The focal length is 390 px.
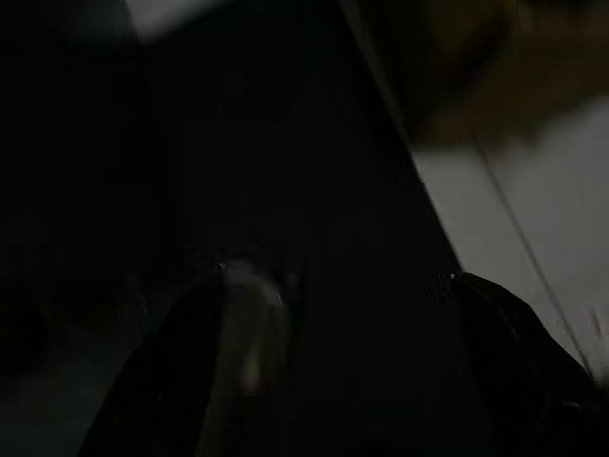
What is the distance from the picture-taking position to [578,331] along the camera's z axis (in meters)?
0.590

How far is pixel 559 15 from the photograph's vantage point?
321 mm

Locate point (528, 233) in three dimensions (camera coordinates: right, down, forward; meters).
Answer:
(0.367, 0.019, 0.618)

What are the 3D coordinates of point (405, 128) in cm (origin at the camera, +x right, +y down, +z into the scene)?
(16.5, -15.1, 61.4)

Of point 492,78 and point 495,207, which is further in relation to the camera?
point 495,207

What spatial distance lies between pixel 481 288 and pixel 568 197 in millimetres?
654

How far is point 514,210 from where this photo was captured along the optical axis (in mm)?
624

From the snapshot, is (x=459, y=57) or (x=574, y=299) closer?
(x=459, y=57)

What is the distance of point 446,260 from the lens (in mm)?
619

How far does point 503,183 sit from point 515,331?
0.628 metres

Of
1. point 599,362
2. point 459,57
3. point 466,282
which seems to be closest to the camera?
point 466,282

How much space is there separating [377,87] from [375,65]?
0.035 m

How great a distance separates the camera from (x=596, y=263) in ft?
1.972

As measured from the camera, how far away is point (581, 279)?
60.0 centimetres

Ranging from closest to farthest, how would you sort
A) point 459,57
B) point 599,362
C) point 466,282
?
point 466,282, point 459,57, point 599,362

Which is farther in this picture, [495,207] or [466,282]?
[495,207]

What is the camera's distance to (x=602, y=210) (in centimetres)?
61.0

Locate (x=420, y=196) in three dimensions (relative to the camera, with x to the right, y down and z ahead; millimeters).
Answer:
(193, -41, 628)

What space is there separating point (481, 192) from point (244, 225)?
1.295 ft

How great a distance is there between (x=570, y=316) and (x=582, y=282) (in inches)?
2.28

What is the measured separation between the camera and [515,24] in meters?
0.308

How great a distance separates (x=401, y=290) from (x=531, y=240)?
22.7 cm

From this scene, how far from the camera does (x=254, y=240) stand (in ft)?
2.066
